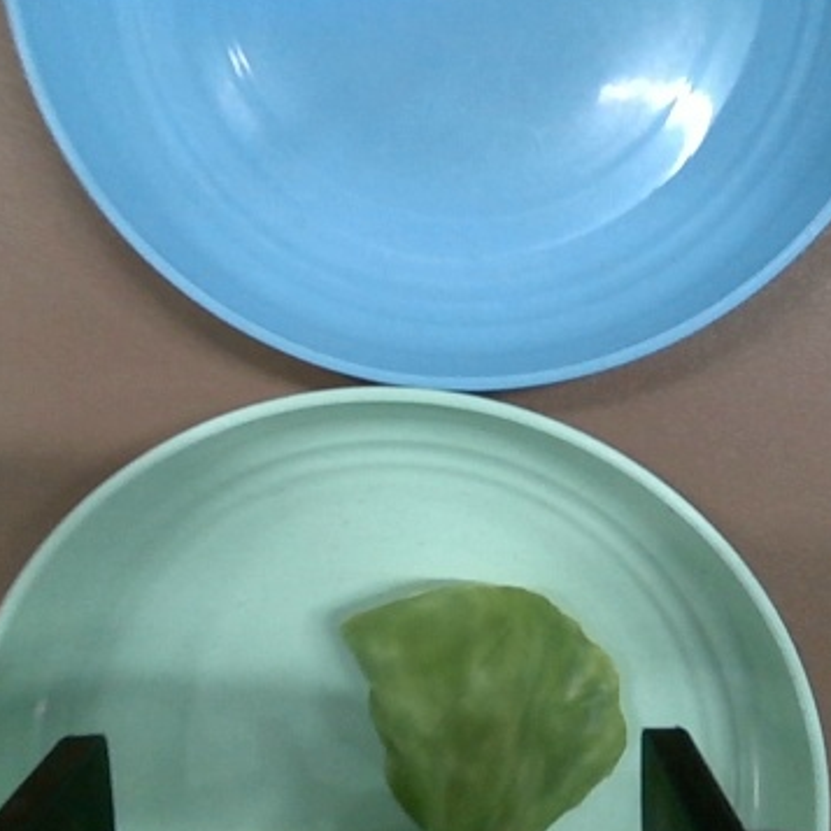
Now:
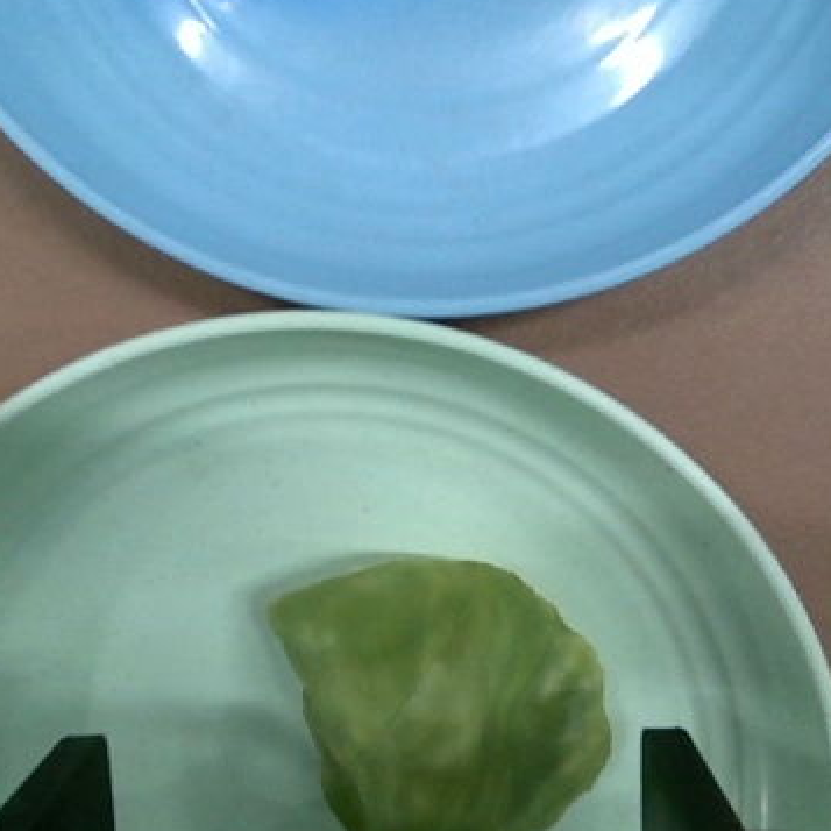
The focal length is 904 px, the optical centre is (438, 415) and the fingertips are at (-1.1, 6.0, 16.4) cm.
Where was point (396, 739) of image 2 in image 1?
[449, 733]
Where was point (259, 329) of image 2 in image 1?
[333, 402]
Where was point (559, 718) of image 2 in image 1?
[583, 715]
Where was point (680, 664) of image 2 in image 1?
[685, 671]
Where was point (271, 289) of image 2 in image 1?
[342, 368]
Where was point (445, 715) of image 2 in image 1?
[489, 713]
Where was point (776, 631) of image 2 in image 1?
[764, 647]
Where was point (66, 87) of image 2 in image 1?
[176, 204]
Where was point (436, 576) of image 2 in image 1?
[480, 599]
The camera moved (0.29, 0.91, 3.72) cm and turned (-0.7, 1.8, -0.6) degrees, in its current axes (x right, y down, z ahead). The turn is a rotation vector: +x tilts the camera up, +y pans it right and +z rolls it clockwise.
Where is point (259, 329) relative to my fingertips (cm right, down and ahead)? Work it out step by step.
In image 1: (333, 402)
Lens distortion: small
Without the rotation = (333, 402) rotated by (0.7, -1.8, 0.6) degrees = (304, 390)
Parallax in y = 390 - 329 = 61 px
Pixels from centre = 390 - 415 = -25 px
Depth = (focal length × move down - pixels from centre × move ahead) / parallax = (904 × 0.91 - (-25) × 3.72) / 61 = (822.64 - (-93)) / 61 = 915.64 / 61 = 15.0 cm
Right of the camera = (x - centre x) × depth / focal length = (259 - 438) × 15.0 / 904 = -3.0 cm
Down from the camera = (y - centre y) × depth / focal length = (329 - 415) × 15.0 / 904 = -1.4 cm
From the fingertips = (right, down, depth) - fingertips = (-3.0, -1.4, 15.0) - (-1.1, 6.0, 16.4) = (-1.9, -7.4, -1.4) cm
Between the fingers? no
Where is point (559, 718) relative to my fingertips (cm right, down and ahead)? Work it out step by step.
In image 1: (583, 715)
Lens distortion: small
Without the rotation = (583, 715) rotated by (0.7, -1.8, 0.6) degrees = (550, 703)
Parallax in y = 703 - 718 = -15 px
Pixels from centre = 703 - 415 = 288 px
Depth = (focal length × move down - pixels from centre × move ahead) / parallax = (904 × 0.91 - 288 × 3.72) / (-15) = (822.64 - 1071.36) / (-15) = -248.72 / (-15) = 16.6 cm
Right of the camera = (x - centre x) × depth / focal length = (559 - 438) × 16.6 / 904 = 2.2 cm
Down from the camera = (y - centre y) × depth / focal length = (718 - 415) × 16.6 / 904 = 5.6 cm
From the fingertips = (right, down, depth) - fingertips = (2.2, 5.6, 16.6) - (-1.1, 6.0, 16.4) = (3.3, -0.4, 0.2) cm
Between the fingers? maybe
